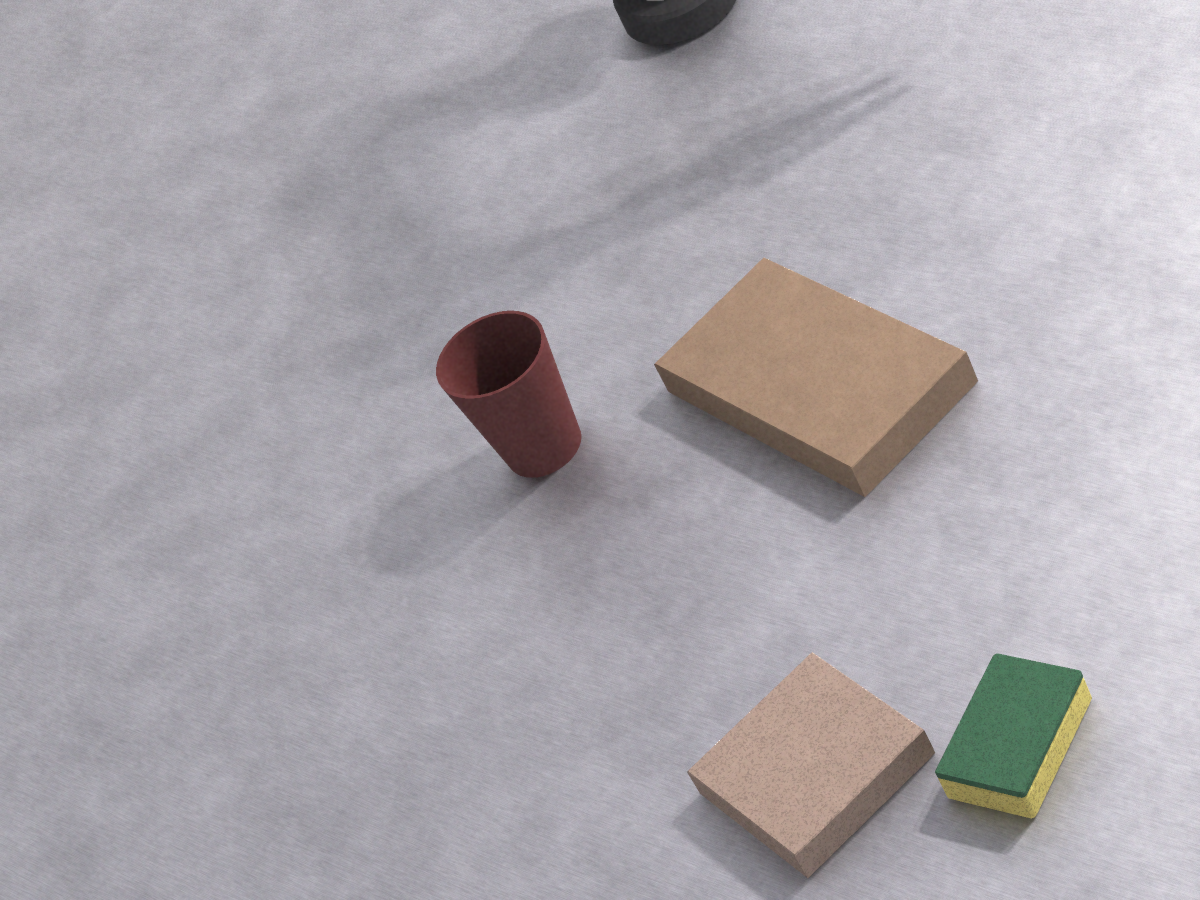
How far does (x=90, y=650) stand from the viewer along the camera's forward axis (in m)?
2.204

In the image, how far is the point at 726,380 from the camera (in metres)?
2.085

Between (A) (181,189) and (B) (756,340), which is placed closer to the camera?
(B) (756,340)

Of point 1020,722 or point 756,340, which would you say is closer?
point 1020,722

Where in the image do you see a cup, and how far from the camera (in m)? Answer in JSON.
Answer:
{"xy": [511, 391], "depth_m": 2.059}

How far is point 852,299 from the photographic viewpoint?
209.2 cm

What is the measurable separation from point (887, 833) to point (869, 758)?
0.051 m

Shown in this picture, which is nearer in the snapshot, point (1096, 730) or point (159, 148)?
point (1096, 730)

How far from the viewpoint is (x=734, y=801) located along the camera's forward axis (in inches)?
71.64

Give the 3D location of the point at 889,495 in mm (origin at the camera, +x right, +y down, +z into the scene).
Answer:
(212, 33, 1990)

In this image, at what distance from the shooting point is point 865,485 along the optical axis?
1.992 metres

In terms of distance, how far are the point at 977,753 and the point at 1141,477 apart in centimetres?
26.6

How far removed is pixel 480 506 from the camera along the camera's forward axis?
2145 millimetres

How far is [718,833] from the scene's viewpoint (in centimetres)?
184.3

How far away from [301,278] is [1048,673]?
35.54 inches

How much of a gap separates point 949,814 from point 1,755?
801 millimetres

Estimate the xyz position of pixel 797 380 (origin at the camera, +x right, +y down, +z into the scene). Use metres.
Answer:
(0.149, -0.053, 2.056)

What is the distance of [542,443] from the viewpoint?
2.112 m
